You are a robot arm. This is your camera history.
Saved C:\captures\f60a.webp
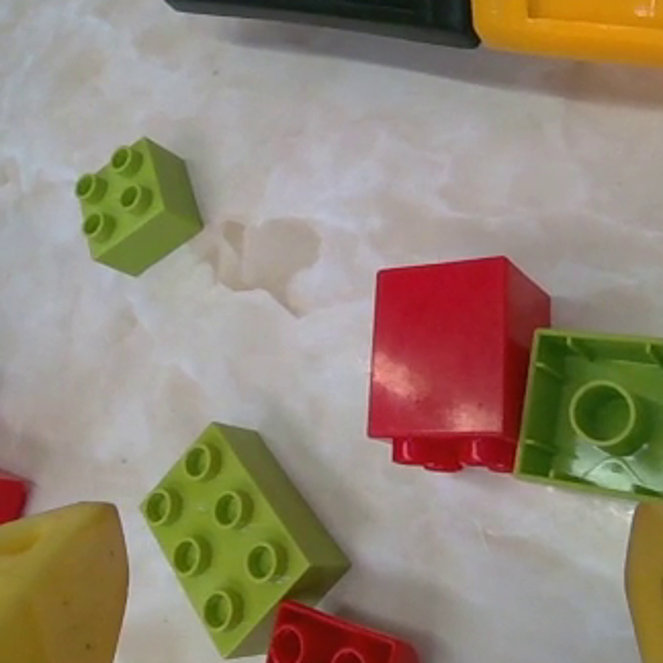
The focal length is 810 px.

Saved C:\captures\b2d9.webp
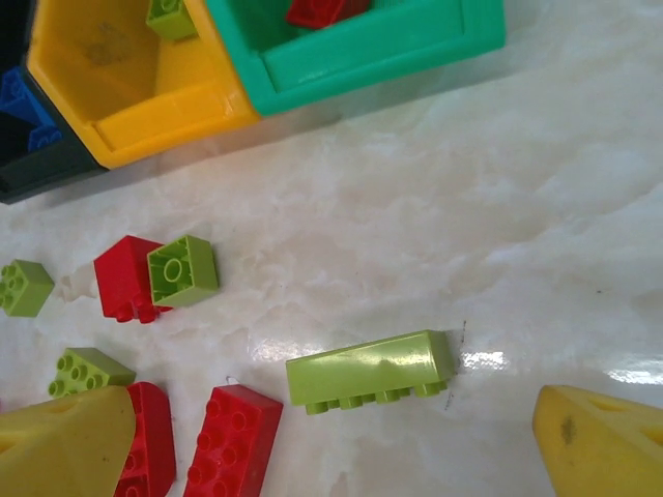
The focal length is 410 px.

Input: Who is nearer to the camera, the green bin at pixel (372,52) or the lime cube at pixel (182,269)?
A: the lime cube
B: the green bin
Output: B
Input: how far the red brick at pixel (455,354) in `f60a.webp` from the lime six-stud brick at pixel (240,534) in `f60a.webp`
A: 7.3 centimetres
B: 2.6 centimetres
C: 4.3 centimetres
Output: A
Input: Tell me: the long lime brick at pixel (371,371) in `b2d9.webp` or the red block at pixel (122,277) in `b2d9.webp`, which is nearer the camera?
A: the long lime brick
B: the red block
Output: A
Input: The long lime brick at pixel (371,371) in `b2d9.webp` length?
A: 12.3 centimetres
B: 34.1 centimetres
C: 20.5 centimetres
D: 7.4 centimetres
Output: D
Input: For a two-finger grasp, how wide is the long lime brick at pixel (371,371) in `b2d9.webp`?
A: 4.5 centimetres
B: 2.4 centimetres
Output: B
